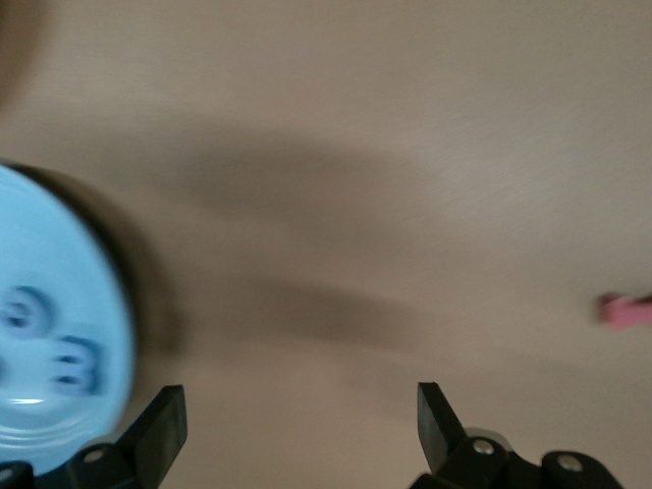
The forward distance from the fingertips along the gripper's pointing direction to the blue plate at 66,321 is 0.071 meters.
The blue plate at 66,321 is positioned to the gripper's left.
